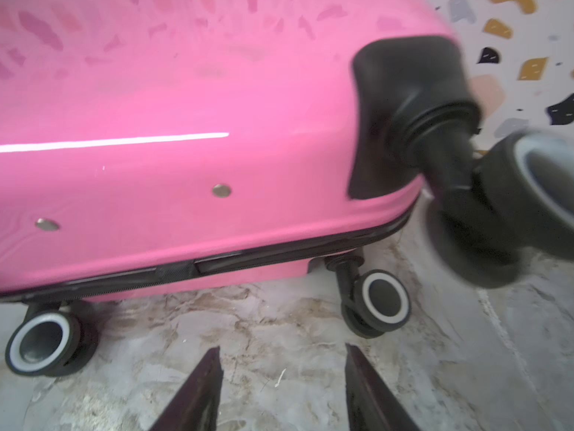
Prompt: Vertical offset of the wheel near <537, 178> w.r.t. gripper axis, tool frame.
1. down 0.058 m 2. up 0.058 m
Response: 2

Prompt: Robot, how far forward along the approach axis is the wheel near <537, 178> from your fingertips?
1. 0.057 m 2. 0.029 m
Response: 2

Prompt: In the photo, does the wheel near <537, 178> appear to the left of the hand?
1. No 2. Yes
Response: 1

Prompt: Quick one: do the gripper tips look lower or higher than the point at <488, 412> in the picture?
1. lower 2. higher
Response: 2

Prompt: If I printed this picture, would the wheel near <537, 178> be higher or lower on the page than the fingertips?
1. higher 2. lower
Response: 1

